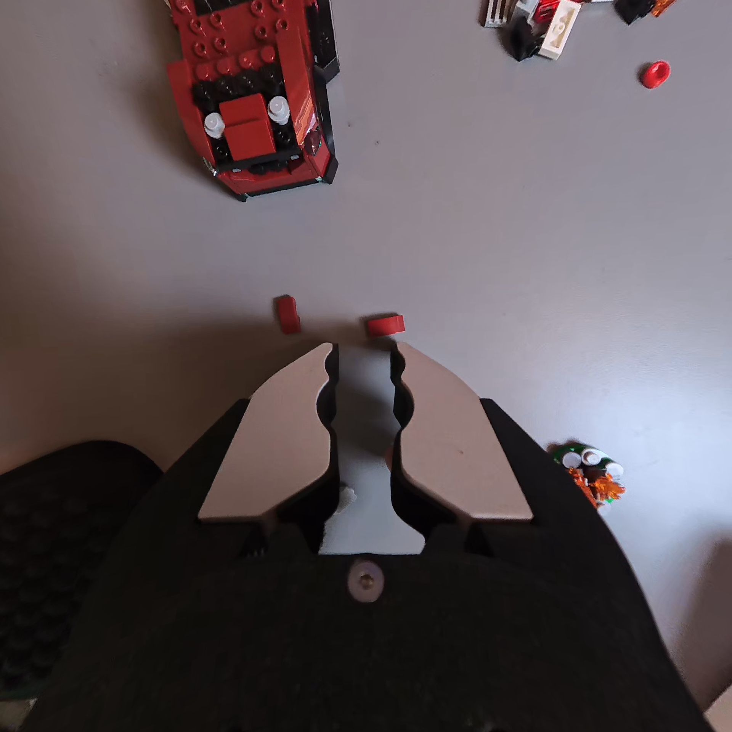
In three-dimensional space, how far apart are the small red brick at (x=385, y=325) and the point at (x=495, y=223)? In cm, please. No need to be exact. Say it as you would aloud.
Seven centimetres.
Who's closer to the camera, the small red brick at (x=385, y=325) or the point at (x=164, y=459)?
The small red brick at (x=385, y=325).
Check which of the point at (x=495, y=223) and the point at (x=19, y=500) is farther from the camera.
The point at (x=19, y=500).
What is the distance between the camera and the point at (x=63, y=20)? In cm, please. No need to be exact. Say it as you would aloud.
Fifteen centimetres.
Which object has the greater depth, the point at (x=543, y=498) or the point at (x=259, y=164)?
The point at (x=259, y=164).
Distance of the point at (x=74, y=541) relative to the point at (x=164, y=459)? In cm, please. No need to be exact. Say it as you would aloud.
Six centimetres.
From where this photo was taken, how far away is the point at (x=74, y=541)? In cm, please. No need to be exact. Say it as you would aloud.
Sixteen centimetres.
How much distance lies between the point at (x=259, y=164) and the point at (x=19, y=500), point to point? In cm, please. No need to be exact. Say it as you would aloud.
Twenty centimetres.
